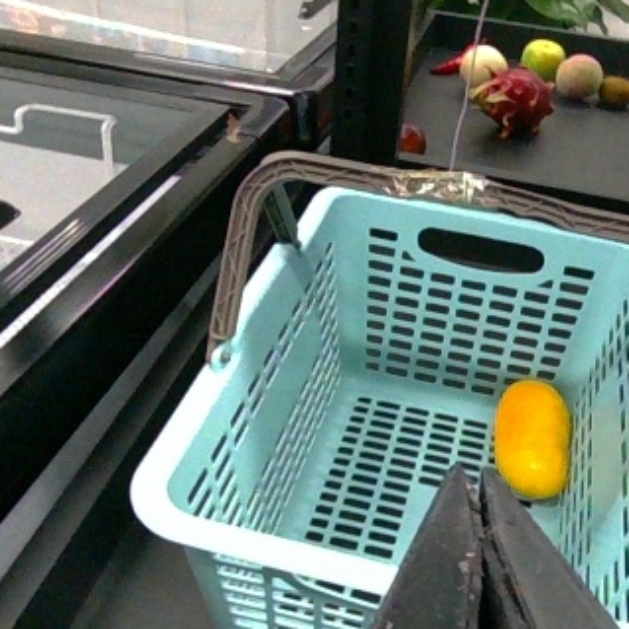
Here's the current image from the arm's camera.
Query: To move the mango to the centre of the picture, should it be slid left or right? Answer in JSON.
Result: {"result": "left"}
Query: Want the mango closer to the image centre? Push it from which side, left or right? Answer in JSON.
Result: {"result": "right"}
